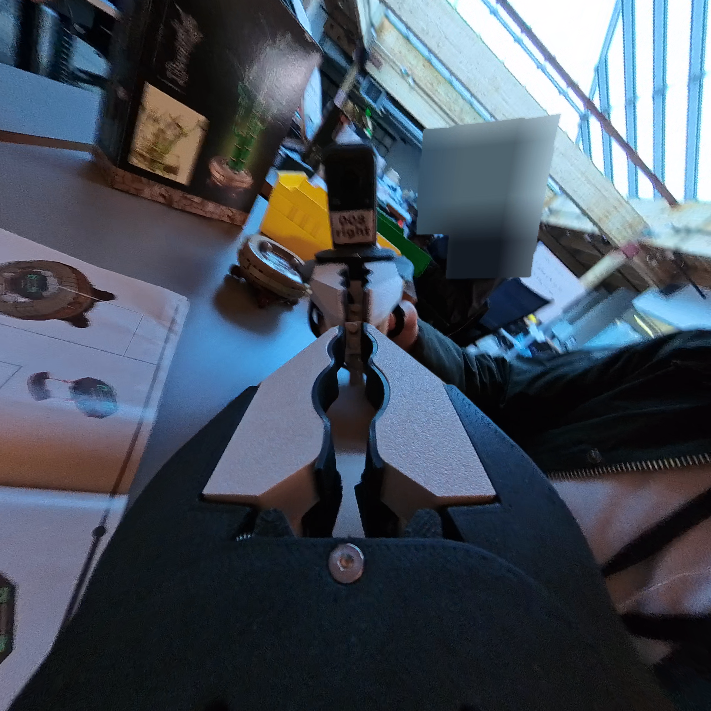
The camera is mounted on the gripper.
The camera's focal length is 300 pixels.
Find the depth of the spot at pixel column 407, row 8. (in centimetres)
In this image, the depth of the spot at pixel column 407, row 8 is roughly 440.1 centimetres.
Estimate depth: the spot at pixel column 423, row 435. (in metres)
The spot at pixel column 423, row 435 lies at roughly 0.078 metres from the camera.
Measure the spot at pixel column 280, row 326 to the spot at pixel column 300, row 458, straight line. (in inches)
From the spot at pixel column 280, row 326 to the spot at pixel column 300, row 458 it is 12.2 inches.
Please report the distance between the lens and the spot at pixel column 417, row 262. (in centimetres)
Along the camera's viewing axis, the spot at pixel column 417, row 262 is 92.9 centimetres out.
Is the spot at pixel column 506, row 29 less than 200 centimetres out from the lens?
Nope.
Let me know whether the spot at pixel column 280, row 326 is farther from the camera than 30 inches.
Nope.
